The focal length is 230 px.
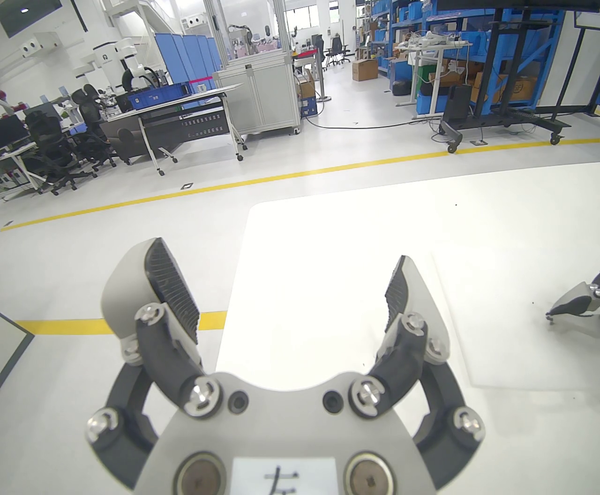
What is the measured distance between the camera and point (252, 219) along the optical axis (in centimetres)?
48.6

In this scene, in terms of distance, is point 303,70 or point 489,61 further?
point 303,70

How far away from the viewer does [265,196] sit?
1.96 m

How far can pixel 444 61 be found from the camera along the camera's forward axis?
296.6 centimetres

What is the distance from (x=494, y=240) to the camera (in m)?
0.34

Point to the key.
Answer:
(552, 319)

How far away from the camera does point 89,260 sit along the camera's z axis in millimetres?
1757

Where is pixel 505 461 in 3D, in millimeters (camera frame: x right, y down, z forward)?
(194, 194, 174)

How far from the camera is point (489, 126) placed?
209.4 centimetres

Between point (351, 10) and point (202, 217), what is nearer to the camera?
point (202, 217)

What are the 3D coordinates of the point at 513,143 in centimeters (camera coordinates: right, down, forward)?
(209.0, -98.9, 195.3)

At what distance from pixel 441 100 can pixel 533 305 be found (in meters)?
3.57

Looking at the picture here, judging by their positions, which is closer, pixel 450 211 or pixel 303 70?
pixel 450 211

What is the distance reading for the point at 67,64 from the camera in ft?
10.19

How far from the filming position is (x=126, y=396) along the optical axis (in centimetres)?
6.8

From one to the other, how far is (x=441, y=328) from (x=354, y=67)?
6501mm

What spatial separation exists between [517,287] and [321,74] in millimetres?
4908

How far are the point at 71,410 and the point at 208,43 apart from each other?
4.67 meters
